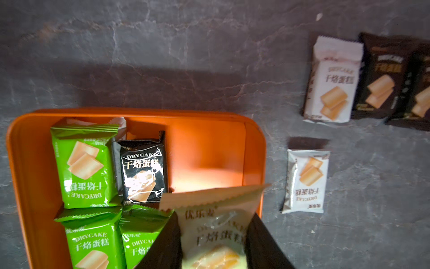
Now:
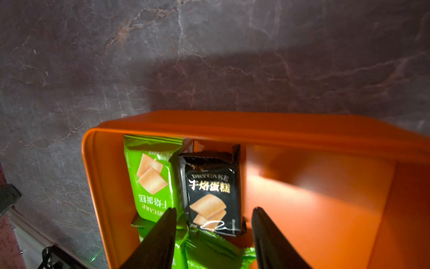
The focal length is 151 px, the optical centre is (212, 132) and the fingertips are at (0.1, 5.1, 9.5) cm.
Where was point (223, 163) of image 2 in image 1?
[152, 144]
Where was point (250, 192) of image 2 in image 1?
[174, 168]
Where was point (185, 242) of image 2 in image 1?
[118, 220]
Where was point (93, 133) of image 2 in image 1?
[20, 124]
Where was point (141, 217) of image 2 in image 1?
[68, 208]
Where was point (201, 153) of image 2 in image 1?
[133, 139]
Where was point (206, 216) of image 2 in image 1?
[139, 188]
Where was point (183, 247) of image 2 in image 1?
[117, 225]
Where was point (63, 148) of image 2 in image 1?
out of view
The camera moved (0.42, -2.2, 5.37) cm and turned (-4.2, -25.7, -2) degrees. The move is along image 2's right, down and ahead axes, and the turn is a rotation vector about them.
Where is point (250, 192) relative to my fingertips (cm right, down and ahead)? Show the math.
Match in image 1: (174, 168)
Lens distortion: small
Without the rotation = (174, 168) rotated by (4.2, 25.7, 2) degrees = (242, 156)
Parallax in y = 156 - 192 = -36 px
Pixels from centre = 156 - 132 = 24 px
Depth = (focal length * move down - pixels from centre * move ahead) / parallax = (151 * (-2.2) - 24 * 5.37) / (-36) = (-332.2 - 128.88) / (-36) = -461.08 / (-36) = 12.8 cm
Right of the camera ~ 3.2 cm
Down from the camera ~ 4.8 cm
From the fingertips = (right, down, depth) - fingertips = (3.2, 4.8, 12.8) - (0.1, 5.1, 9.5) = (3.1, -0.3, 3.3) cm
If I closed now, would that point be between the fingertips? no
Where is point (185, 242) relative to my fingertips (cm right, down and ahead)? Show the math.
Match in image 1: (118, 220)
Lens distortion: small
Without the rotation = (118, 220) rotated by (4.2, 25.7, 2) degrees = (195, 193)
Parallax in y = 193 - 242 = -49 px
Pixels from centre = 193 - 132 = 61 px
Depth = (focal length * move down - pixels from centre * move ahead) / parallax = (151 * (-2.2) - 61 * 5.37) / (-49) = (-332.2 - 327.57) / (-49) = -659.77 / (-49) = 13.5 cm
Right of the camera ~ -2.4 cm
Down from the camera ~ 9.2 cm
From the fingertips = (right, down, depth) - fingertips = (-2.4, 9.2, 13.5) - (0.1, 5.1, 9.5) = (-2.5, 4.1, 4.0) cm
If I closed now, would that point be between the fingertips? no
